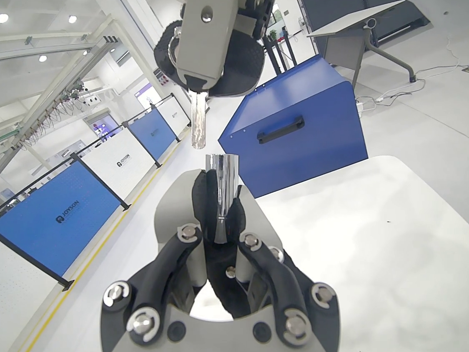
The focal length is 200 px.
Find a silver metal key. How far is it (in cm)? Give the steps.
Position in the image: (199, 121)
Opposite edges: (196, 149), (198, 93)
Apparent size = √((198 − 196)² + (149 − 93)²) = 56 px
Real size ≈ 2.9 cm
Depth = focal length × real size / apparent size = 200 × 2.9 / 56 = 10.4 cm
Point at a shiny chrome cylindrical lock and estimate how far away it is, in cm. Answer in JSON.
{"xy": [221, 193], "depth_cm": 11.0}
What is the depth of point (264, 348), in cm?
5.5
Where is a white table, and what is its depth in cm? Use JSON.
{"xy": [383, 238], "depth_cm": 36.6}
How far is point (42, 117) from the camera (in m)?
4.426
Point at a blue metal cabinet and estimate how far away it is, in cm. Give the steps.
Position in the image: (296, 130)
Opposite edges: (224, 149), (355, 102)
Apparent size = √((355 − 224)² + (149 − 102)²) = 139 px
Real size ≈ 40.4 cm
Depth = focal length × real size / apparent size = 200 × 40.4 / 139 = 58.1 cm
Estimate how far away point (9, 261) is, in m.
2.257
